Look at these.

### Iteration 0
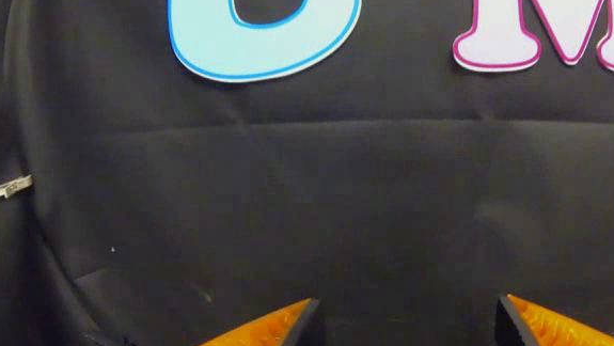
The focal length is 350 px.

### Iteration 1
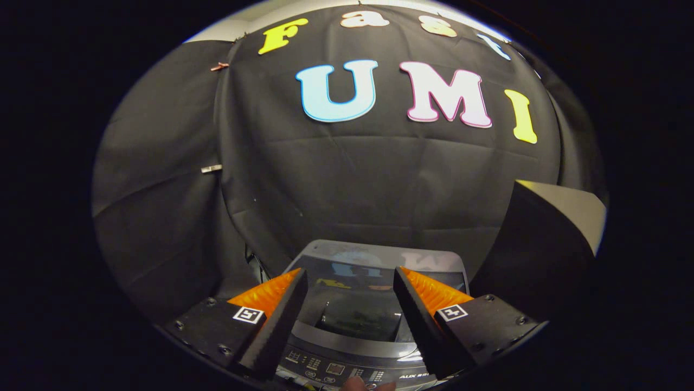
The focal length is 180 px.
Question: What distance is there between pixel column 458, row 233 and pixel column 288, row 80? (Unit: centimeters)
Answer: 74.8

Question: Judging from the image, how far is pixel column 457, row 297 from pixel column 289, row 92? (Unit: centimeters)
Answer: 61.8

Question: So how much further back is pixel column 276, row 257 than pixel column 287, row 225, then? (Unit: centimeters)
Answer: 9.9

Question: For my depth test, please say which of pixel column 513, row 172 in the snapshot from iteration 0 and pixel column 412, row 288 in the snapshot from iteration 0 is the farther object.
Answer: pixel column 412, row 288 in the snapshot from iteration 0

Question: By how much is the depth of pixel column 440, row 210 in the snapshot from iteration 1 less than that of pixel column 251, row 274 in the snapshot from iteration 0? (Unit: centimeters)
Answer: 10.8

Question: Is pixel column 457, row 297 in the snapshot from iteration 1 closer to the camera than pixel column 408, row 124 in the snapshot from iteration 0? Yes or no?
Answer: yes

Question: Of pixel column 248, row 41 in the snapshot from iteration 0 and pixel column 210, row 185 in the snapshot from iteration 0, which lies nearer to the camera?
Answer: pixel column 248, row 41 in the snapshot from iteration 0

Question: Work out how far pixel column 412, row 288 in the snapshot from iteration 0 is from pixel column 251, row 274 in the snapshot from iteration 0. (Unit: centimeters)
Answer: 25.9

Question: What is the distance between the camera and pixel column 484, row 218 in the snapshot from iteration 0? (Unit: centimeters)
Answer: 43.2

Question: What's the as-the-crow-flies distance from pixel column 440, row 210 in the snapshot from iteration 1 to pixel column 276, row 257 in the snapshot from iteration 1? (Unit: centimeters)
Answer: 65.4

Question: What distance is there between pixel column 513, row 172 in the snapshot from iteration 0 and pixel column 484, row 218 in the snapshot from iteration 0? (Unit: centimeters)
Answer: 8.5

